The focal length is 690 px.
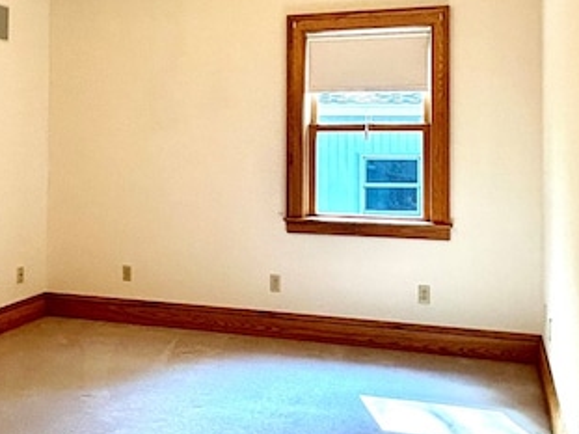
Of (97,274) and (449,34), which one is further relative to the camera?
(97,274)

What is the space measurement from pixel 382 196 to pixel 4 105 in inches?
107

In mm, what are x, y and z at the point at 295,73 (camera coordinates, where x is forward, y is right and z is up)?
(4591, 36, 978)

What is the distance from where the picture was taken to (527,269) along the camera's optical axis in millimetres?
4417

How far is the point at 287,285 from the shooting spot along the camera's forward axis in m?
4.83

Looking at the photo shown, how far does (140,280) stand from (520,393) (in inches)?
105

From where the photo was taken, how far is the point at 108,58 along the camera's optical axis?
498cm

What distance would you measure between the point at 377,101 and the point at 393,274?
1142 mm

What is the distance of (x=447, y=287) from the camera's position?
4540 mm

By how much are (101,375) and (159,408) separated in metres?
0.64

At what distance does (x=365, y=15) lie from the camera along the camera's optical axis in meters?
4.41

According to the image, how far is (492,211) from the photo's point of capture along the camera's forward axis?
4417 millimetres

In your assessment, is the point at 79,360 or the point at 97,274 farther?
the point at 97,274

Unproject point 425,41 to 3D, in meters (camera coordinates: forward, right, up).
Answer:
(4.42, 0.88, 1.14)

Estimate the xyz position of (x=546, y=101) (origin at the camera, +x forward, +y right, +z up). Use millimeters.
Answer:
(3977, 1460, 670)

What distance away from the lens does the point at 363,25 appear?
442cm

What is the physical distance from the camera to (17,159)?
4.88 meters

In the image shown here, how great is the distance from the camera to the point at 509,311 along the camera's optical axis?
14.7 ft

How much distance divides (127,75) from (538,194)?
116 inches

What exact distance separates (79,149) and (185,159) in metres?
0.89
